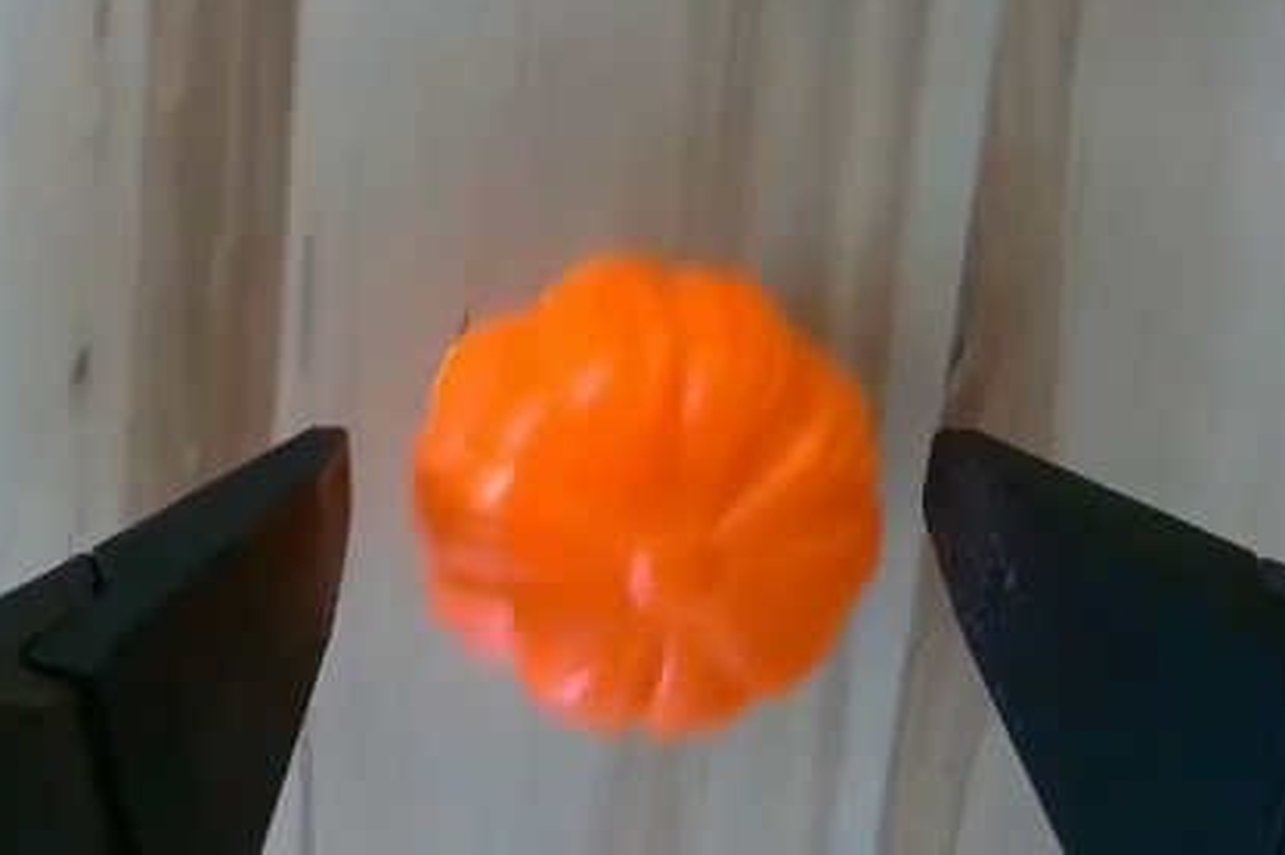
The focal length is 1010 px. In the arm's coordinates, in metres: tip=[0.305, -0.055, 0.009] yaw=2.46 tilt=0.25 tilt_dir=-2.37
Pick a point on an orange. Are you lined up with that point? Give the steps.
Orange: at (648, 494)
Going straight down, the gripper lands at: (664, 486)
Error right in the picture ≈ -0.003 m
Error up in the picture ≈ 0.002 m
Picture right, in the arm's axes = (cos(yaw), sin(yaw)) = (cos(2.46), sin(2.46)) = (-0.777, 0.630)
Picture up, in the arm's axes = (-sin(yaw), cos(yaw)) = (-0.630, -0.777)
Move = error right × picture right + error up × picture up = -0.003 × (-0.777, 0.630) + 0.002 × (-0.630, -0.777) = (0.001, -0.003) m
New position = tip + move = (0.305, -0.055) + (0.001, -0.003) = (0.306, -0.058) m
Length of the move = √(0.001² + (-0.003)²) = 0.003 m
Lined up (within 0.02 m)? 0.003 < 0.02, so yes
